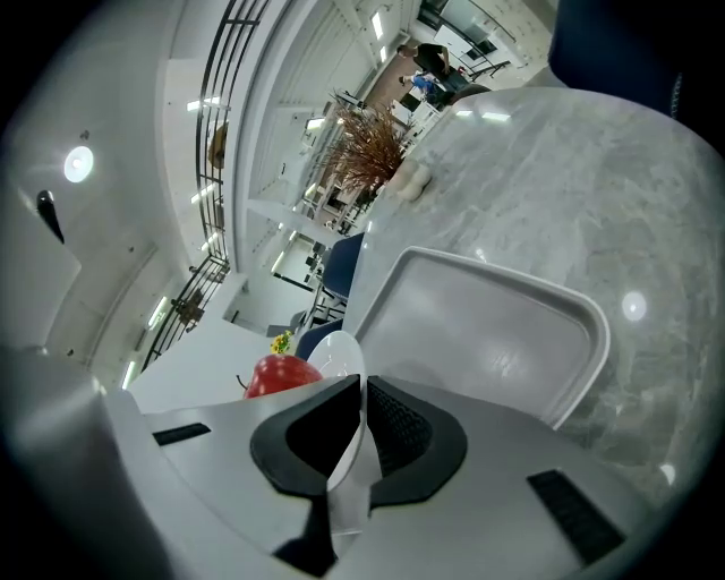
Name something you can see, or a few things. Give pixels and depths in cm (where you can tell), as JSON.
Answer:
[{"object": "tray", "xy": [476, 329], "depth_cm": 13.0}, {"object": "plate", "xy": [339, 351]}]

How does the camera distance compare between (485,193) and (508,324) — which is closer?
(508,324)

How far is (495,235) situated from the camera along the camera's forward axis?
0.514 ft

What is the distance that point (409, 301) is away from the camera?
0.750 feet

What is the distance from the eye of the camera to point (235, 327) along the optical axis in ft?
7.851

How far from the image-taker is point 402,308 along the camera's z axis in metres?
0.237

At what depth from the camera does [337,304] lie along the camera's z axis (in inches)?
76.68

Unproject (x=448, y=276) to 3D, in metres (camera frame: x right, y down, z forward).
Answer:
(0.095, -0.019, 0.181)

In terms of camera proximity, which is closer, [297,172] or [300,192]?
[297,172]

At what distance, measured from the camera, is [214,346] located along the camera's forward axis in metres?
2.015

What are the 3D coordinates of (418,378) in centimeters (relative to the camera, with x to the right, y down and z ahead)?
(5.7, 8.9, 16.4)

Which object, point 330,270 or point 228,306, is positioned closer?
point 330,270

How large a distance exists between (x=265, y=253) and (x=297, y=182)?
3458 millimetres

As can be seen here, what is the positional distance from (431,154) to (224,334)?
3175 mm

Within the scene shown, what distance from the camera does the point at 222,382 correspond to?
5.848ft

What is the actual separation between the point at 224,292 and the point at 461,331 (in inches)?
197.09

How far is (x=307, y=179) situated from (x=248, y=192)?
104.4cm

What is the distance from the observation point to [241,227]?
2.943 m
